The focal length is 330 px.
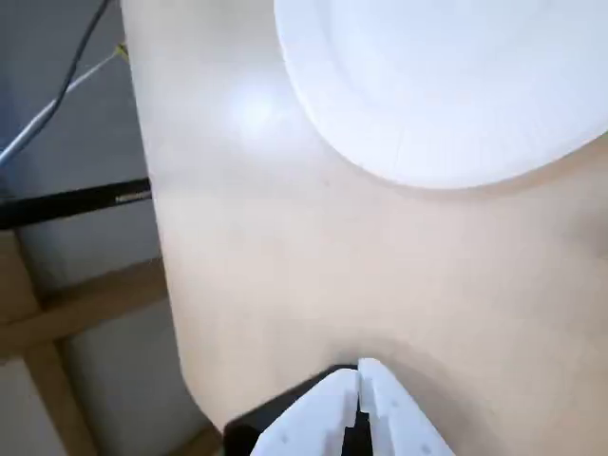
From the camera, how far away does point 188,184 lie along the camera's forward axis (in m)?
0.32

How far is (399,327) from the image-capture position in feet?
0.61

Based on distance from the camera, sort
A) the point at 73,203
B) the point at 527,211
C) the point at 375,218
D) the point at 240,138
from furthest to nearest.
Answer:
1. the point at 73,203
2. the point at 240,138
3. the point at 375,218
4. the point at 527,211

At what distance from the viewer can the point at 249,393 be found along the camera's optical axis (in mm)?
349

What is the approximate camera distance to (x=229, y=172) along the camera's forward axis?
26.7 centimetres

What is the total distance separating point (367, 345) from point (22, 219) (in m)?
0.31

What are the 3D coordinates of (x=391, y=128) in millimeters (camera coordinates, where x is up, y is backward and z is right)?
(54, -147, 51)

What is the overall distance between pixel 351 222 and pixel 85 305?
0.65m

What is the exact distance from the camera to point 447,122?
13.0 centimetres

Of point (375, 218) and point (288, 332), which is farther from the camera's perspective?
point (288, 332)

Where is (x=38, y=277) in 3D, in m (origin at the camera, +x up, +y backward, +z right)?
(-0.057, -0.670, -0.484)

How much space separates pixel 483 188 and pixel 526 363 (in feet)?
0.26

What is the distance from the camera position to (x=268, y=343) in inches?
11.64

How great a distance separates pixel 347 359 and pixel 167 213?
25.4cm

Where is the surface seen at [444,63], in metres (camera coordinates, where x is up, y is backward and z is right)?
(0.072, -0.127, 0.064)

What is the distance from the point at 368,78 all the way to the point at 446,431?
0.623 ft

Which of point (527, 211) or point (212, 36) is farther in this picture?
point (212, 36)

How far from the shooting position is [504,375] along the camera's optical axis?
15.2 centimetres

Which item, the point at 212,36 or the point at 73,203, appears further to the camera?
the point at 73,203

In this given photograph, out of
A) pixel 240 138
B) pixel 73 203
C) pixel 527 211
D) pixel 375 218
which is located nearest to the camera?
pixel 527 211

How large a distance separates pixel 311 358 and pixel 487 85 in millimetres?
204

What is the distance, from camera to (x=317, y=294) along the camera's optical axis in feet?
0.75

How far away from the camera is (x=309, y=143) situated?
19.5cm
